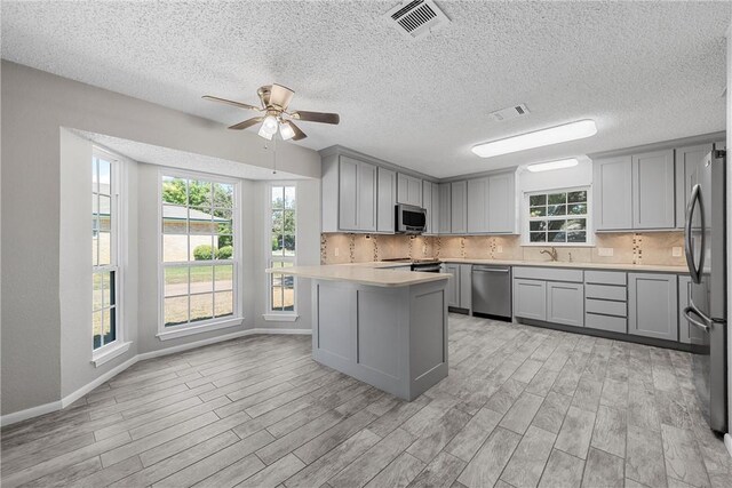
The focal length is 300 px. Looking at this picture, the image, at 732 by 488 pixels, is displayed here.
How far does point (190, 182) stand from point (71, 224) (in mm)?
1461

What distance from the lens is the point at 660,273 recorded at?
363 centimetres

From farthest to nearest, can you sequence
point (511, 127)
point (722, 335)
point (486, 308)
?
point (486, 308) > point (511, 127) > point (722, 335)

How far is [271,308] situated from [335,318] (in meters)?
1.66

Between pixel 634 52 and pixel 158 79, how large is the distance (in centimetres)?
343

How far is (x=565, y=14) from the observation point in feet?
5.55

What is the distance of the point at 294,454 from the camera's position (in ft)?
5.93

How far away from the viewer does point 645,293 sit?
372 cm

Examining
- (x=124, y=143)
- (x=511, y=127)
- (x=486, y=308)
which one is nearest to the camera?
(x=124, y=143)

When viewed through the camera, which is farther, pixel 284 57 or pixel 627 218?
pixel 627 218

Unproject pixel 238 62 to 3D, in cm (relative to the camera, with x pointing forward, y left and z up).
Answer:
(215, 90, 128)

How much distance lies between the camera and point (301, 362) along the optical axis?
10.5ft

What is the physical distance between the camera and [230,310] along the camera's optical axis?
4.13m

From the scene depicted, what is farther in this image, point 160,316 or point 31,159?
point 160,316

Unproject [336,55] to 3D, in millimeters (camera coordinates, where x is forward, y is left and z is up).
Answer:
(2072, 199, 1286)

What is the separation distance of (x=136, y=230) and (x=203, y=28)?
2457 millimetres

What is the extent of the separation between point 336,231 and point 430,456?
2.89 m

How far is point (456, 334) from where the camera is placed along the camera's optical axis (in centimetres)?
417

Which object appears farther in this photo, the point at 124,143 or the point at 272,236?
the point at 272,236

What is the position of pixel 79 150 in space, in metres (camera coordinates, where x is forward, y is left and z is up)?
(2.55, 2.40, 0.79)

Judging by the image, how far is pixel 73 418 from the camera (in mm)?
2203

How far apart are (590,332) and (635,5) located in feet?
12.6

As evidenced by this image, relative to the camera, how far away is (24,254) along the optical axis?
7.22ft
